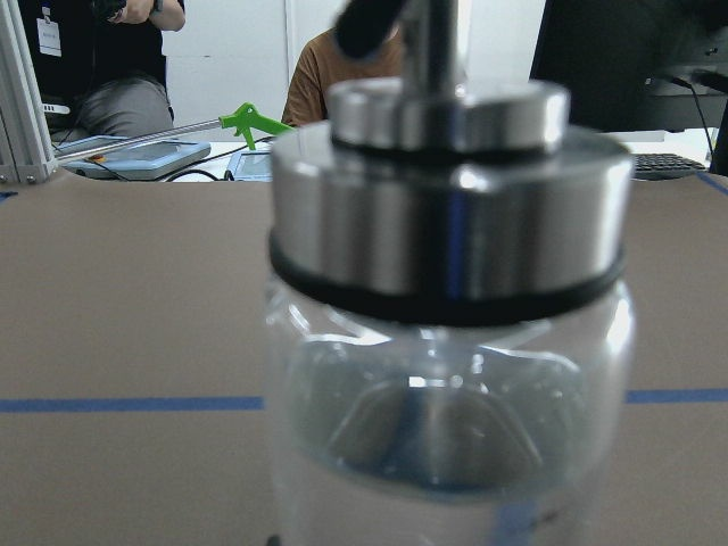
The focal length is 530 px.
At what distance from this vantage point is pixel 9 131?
56.6 centimetres

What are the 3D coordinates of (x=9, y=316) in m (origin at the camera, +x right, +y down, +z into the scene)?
(-0.236, 0.030, 0.348)

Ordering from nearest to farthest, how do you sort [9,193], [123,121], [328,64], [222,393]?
[222,393], [9,193], [123,121], [328,64]

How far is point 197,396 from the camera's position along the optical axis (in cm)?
27.7

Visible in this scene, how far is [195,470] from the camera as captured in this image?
0.232 m

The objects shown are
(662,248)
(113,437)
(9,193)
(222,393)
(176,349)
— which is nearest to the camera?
(113,437)

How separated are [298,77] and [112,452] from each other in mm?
1438

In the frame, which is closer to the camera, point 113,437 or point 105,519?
point 105,519

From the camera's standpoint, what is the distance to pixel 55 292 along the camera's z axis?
378 millimetres

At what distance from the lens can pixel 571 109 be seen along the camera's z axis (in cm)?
72.6

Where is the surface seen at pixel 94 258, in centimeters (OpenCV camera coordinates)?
(-22.1, -1.0, 43.1)

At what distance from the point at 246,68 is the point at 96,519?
7.761 feet

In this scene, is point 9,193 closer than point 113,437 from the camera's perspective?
No

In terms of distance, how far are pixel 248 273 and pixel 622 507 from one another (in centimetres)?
29.3

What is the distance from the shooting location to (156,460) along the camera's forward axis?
23.7 centimetres

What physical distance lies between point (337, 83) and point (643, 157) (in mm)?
817

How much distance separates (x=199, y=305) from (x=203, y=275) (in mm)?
47

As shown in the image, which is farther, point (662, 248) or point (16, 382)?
point (662, 248)

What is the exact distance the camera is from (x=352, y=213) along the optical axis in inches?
11.39

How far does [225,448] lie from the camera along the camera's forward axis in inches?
9.61

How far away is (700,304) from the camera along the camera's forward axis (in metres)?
0.371

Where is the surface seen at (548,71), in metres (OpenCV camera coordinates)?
(0.240, -0.262, 0.689)

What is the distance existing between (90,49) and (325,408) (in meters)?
1.515
